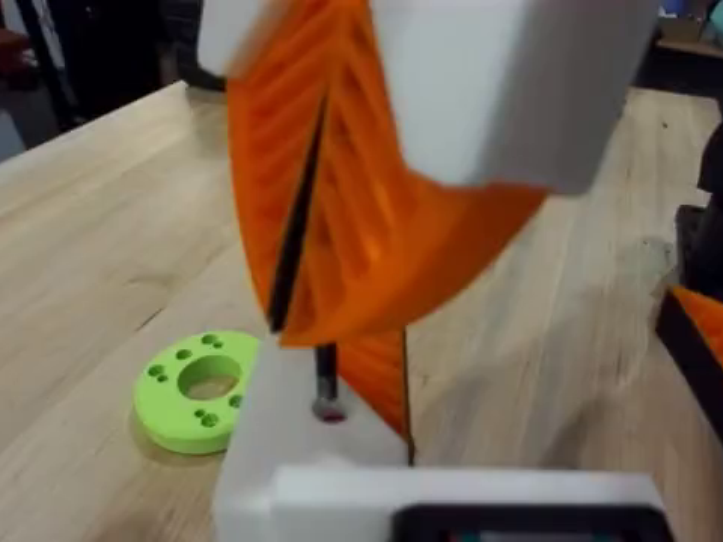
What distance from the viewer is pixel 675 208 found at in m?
0.56

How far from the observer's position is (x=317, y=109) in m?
0.13

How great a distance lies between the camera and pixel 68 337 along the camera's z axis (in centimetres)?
41.3

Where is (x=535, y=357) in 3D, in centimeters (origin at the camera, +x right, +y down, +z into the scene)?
(12.7, 6.3, 39.0)

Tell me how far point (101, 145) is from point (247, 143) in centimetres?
60.6

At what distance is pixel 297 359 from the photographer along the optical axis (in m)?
0.17

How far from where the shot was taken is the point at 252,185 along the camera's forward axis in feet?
0.47

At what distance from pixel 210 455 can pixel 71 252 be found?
0.26 metres

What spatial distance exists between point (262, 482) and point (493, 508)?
54mm

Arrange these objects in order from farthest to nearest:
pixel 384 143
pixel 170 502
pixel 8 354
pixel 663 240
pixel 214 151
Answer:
pixel 214 151 > pixel 663 240 > pixel 8 354 > pixel 170 502 > pixel 384 143

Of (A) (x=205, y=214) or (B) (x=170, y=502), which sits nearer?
(B) (x=170, y=502)

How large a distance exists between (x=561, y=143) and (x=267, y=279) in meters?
0.08

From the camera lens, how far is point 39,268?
0.48 m

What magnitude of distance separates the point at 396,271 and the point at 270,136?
57 mm

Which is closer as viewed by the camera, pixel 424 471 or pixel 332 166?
pixel 424 471

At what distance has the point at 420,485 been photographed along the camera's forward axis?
0.09 meters

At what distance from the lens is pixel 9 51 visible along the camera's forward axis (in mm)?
1384

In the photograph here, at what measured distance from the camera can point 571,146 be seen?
9.0 centimetres

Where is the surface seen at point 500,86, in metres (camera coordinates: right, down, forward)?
(0.020, -0.026, 0.077)

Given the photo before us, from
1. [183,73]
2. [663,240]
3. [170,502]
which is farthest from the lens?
[183,73]

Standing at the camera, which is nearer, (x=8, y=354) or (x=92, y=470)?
(x=92, y=470)

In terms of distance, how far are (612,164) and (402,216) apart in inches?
24.57

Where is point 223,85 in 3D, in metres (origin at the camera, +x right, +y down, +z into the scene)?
(-0.196, -0.266, 0.806)
